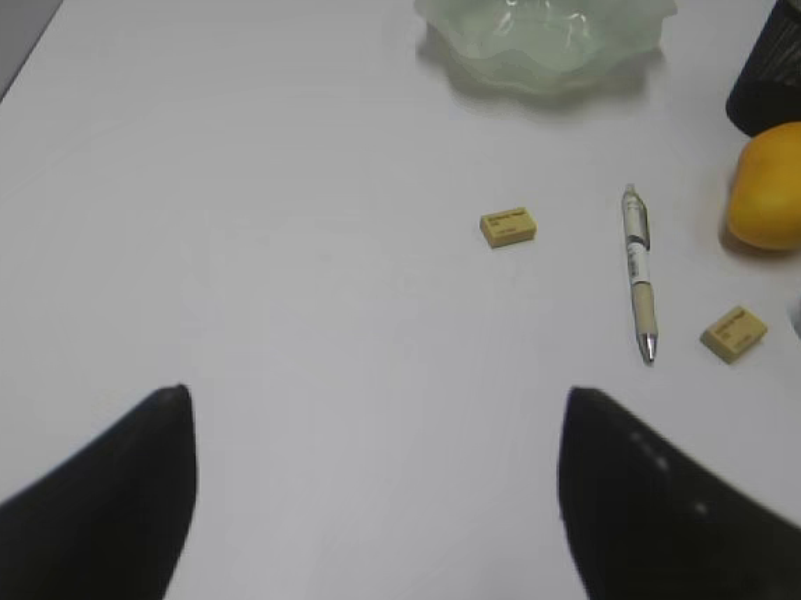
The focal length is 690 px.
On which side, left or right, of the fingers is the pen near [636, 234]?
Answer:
Right.
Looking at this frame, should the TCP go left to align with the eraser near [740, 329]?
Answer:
No.
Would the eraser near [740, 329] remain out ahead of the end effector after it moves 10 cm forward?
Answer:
Yes.
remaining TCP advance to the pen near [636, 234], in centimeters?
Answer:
About 33 cm.
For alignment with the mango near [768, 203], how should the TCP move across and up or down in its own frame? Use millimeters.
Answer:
Right: 249 mm and down: 54 mm.
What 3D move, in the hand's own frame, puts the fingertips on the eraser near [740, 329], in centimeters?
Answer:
Right: 22 cm, down: 11 cm and forward: 26 cm.
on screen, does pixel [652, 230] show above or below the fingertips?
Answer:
Above.
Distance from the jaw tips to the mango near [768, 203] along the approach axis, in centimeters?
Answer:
About 31 cm.
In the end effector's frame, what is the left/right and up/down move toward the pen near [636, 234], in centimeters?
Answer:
Right: 18 cm and down: 8 cm.
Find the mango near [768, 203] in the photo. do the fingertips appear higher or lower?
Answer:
Lower.
